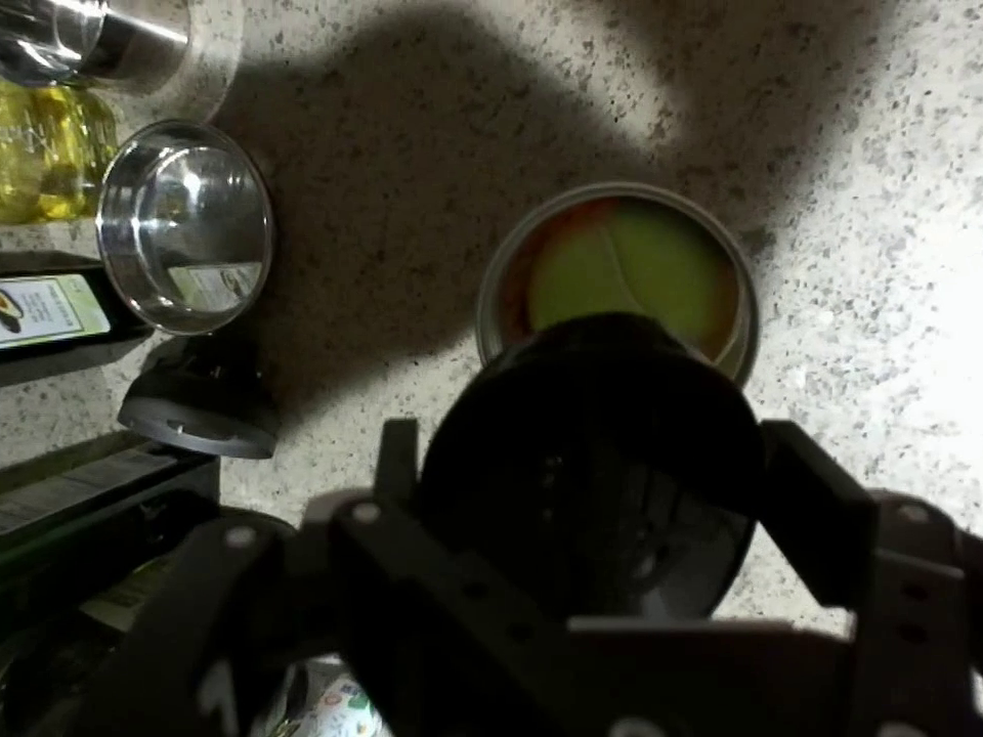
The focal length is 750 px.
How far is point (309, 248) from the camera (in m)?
0.472
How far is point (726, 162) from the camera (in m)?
0.383
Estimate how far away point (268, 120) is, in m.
0.467
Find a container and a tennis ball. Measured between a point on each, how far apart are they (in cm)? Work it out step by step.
Container: pixel (616, 191), depth ≈ 20.2 cm
Tennis ball: pixel (638, 265), depth ≈ 21.5 cm
Offset across the image ≈ 2.0 cm
Depth offset = 21.5 - 20.2 = 1.3 cm
Distance = √(offset across the image² + depth offset²) = √(2.0² + 1.3²) = 2.4 cm
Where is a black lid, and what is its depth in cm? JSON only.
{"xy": [588, 460], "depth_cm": 15.3}
